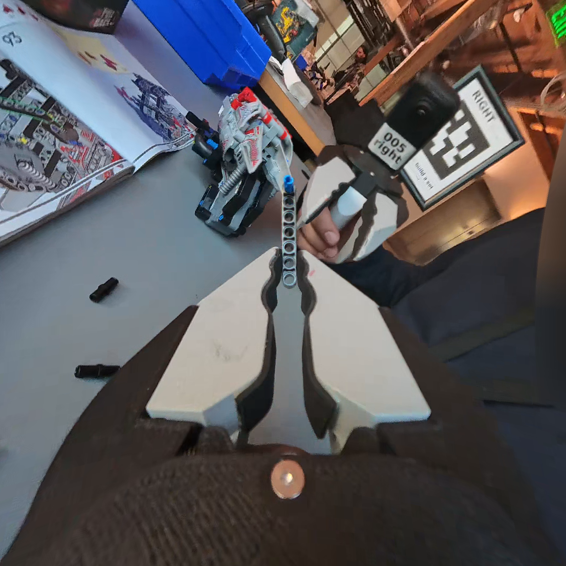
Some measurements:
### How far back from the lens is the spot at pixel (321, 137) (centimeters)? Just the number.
76.6

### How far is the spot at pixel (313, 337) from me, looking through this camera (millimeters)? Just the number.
84

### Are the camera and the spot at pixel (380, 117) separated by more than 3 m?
No.

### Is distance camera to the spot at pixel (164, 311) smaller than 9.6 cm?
No.

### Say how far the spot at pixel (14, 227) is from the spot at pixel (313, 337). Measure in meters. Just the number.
0.136

